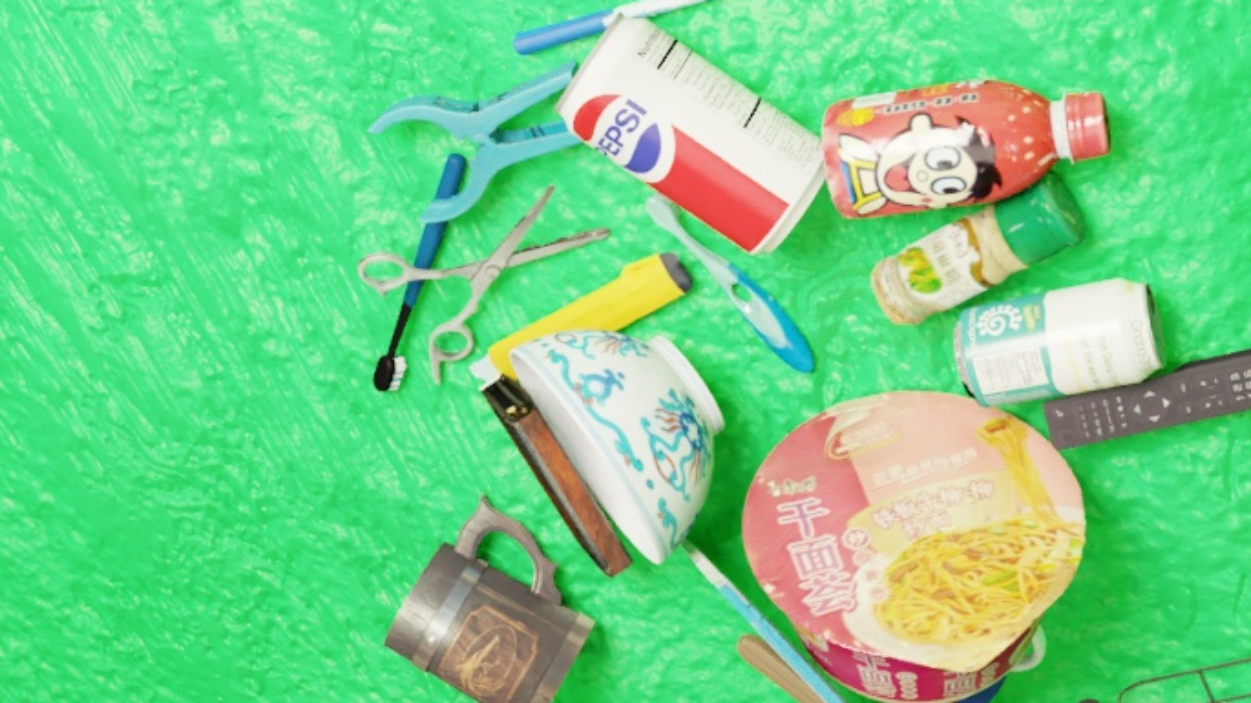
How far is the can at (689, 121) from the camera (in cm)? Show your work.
Edges: (587, 56), (807, 209)
Physical span parallel to the image plane ≈ 13.8 cm
Span in pixels = √((807 − 587)² + (209 − 56)²) = 268 px
Focal length ≈ 1680 px
Depth = focal length × physical span ÷ span in pixels = 1680 × 13.8 ÷ 268 = 86.5 cm
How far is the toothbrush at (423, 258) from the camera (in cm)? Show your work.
Edges: (464, 155), (382, 391)
Physical span parallel to the image plane ≈ 14.5 cm
Span in pixels = √((464 − 382)² + (391 − 155)²) = 250 px
Depth = focal length × physical span ÷ span in pixels = 1680 × 14.5 ÷ 250 = 97.4 cm
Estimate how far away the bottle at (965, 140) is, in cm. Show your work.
Edges: (823, 160), (1108, 126)
Physical span parallel to the image plane ≈ 14.3 cm
Span in pixels = √((1108 − 823)² + (160 − 126)²) = 287 px
Depth = focal length × physical span ÷ span in pixels = 1680 × 14.3 ÷ 287 = 83.7 cm
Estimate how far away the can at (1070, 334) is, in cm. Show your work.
Edges: (954, 358), (1155, 324)
Physical span parallel to the image plane ≈ 10.7 cm
Span in pixels = √((1155 − 954)² + (358 − 324)²) = 204 px
Depth = focal length × physical span ÷ span in pixels = 1680 × 10.7 ÷ 204 = 88.1 cm
